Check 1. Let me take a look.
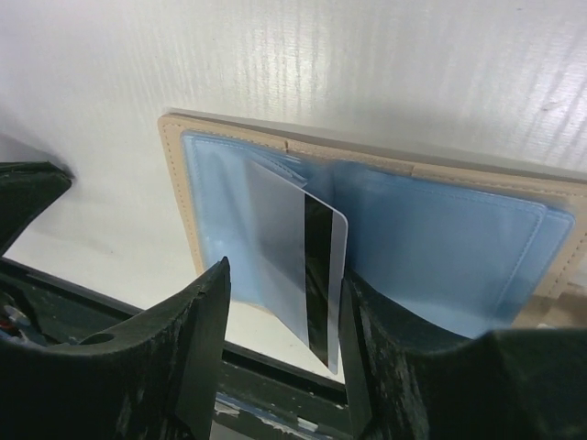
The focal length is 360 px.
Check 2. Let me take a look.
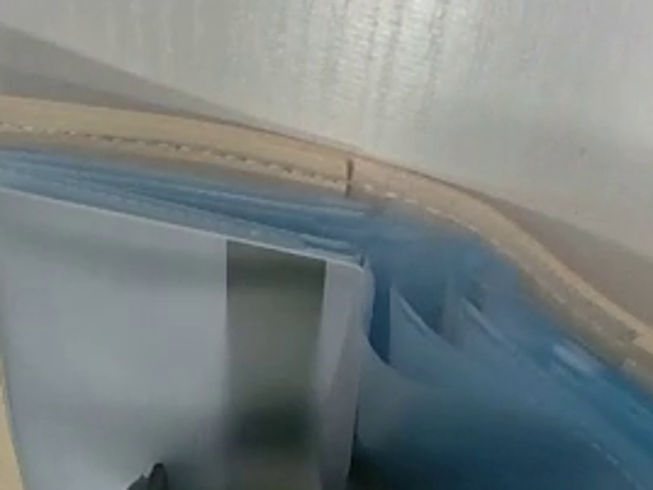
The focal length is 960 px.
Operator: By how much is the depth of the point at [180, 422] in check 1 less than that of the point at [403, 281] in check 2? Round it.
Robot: 0.03 meters
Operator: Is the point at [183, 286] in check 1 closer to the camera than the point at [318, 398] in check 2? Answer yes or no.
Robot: no
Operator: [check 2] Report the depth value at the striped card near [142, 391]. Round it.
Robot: approximately 0.14 meters
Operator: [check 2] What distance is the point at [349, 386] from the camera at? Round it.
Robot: approximately 0.13 meters
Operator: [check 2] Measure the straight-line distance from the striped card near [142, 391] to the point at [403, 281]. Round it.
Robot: approximately 0.04 meters
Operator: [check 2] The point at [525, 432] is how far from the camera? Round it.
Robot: approximately 0.12 meters
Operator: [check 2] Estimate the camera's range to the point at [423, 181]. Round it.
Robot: approximately 0.12 meters
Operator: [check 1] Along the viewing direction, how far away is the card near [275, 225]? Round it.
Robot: approximately 0.14 meters
